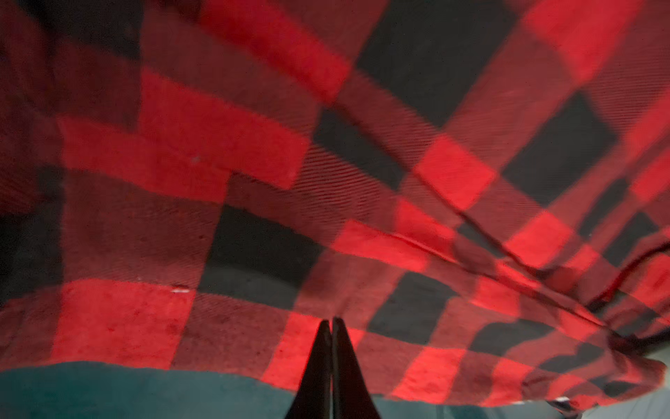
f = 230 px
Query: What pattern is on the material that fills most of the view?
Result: It has a red and black checked pattern.
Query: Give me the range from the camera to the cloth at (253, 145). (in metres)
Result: 0.080 m.
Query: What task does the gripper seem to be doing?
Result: It seems to be handling or getting ready to pick up a piece of fabric.
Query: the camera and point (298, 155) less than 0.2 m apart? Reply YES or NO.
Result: YES.
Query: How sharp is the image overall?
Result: Somewhat soft and blurry
